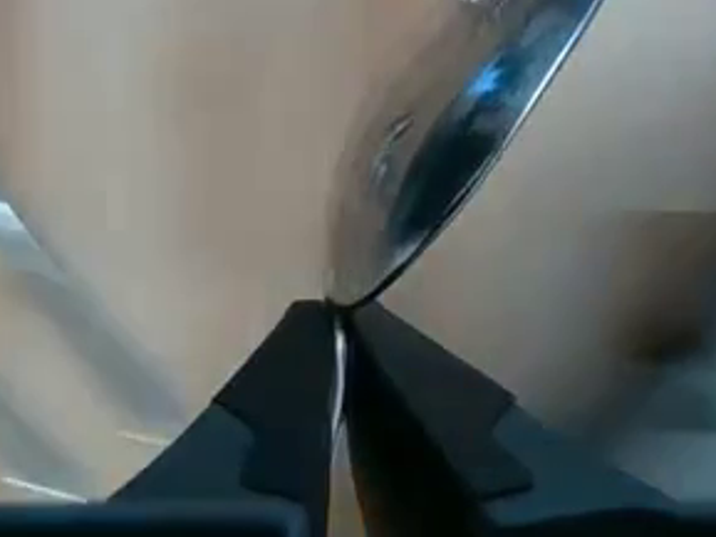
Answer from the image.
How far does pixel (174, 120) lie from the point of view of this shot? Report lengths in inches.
It's about 7 in away.
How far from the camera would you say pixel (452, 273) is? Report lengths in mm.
222 mm.
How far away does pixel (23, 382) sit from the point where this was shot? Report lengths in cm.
Depth: 20 cm.
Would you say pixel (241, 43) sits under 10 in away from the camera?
Yes
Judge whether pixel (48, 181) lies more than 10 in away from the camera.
No
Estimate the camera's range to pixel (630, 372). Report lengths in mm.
Close to 246 mm.
